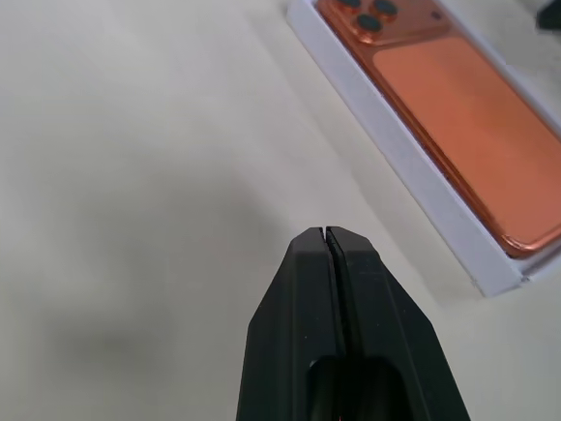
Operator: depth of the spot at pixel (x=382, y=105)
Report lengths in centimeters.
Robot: Around 16.6cm.
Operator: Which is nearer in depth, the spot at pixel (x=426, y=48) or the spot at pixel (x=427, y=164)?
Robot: The spot at pixel (x=427, y=164).
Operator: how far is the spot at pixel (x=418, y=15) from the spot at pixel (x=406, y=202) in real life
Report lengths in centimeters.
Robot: About 10.7cm apart.
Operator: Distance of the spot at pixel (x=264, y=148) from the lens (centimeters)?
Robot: About 16.1cm from the camera.
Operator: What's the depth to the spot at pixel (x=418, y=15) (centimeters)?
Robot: It's 19.8cm away.
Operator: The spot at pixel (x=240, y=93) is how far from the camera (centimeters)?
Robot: About 17.2cm.
